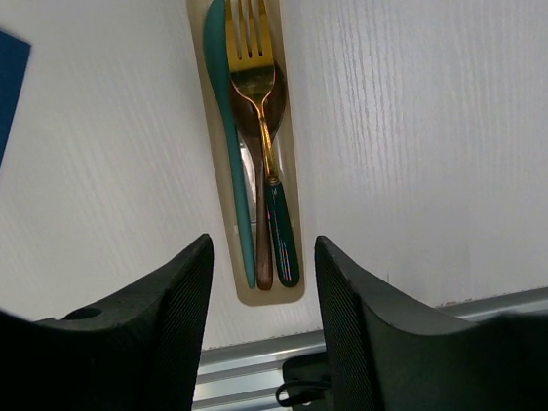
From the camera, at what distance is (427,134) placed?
25.0 cm

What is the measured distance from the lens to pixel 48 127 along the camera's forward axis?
0.24m

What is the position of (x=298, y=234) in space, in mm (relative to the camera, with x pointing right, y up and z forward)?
(17, -20, 270)

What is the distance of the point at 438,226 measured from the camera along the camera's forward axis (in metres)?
0.28

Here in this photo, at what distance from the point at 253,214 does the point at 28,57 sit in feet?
0.54

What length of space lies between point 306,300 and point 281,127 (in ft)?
0.47

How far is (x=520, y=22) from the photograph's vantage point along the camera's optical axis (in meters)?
0.22

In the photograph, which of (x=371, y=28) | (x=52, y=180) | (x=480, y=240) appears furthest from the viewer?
(x=480, y=240)

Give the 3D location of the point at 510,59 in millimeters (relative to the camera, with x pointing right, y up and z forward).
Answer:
(145, 89, 232)

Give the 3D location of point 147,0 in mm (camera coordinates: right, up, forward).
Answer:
(-70, 114, 208)

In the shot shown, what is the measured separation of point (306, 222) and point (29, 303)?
0.732 ft

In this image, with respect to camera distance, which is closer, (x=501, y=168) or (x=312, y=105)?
(x=312, y=105)

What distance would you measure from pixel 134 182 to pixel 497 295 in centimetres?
29.5

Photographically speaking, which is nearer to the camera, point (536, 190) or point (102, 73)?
point (102, 73)

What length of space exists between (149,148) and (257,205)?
7.9 cm

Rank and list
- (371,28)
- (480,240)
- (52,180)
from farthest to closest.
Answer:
(480,240)
(52,180)
(371,28)

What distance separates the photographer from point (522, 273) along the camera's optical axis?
0.998ft

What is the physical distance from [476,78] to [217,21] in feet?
0.53

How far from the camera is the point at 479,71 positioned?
23.4cm

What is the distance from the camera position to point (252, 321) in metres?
0.31

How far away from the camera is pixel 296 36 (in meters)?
0.22

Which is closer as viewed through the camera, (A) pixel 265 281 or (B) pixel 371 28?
(B) pixel 371 28

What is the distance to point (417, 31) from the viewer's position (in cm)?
22.2
